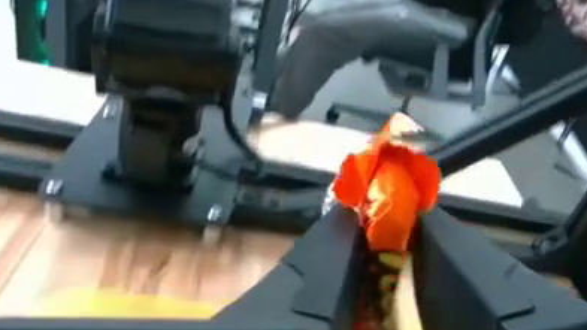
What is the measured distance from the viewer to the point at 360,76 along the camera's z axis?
214.1 cm

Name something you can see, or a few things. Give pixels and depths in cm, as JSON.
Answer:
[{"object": "orange candy", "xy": [384, 185], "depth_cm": 9.0}]

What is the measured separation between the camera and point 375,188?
0.298 ft

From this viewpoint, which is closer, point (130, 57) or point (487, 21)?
point (130, 57)

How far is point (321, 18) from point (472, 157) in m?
1.62

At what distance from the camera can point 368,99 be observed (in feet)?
7.18

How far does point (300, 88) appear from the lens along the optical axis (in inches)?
77.16

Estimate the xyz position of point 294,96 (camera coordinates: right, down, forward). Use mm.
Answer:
(10, -282, 1981)

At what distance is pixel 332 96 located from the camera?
7.263 feet

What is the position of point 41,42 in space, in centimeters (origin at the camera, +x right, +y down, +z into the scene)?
(-89.4, -44.0, 180.1)

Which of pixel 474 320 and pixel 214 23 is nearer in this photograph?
pixel 474 320

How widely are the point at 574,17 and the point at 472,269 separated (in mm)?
3514

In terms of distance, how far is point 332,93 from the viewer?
220.4 centimetres

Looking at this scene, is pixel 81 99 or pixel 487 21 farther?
pixel 487 21

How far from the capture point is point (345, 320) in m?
0.07

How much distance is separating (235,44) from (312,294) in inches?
10.21

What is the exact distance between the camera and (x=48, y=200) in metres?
0.34

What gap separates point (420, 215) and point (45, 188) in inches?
12.20
